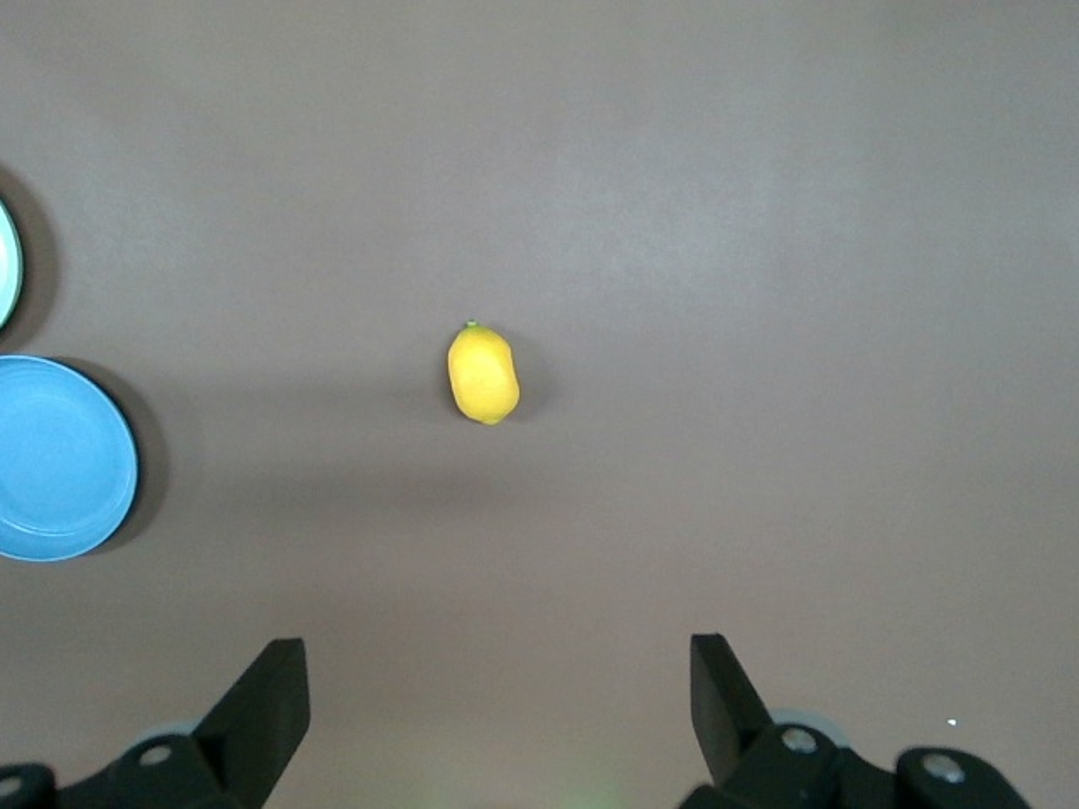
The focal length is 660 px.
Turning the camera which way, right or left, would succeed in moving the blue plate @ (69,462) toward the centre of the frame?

left

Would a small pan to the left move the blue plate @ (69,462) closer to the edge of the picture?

no

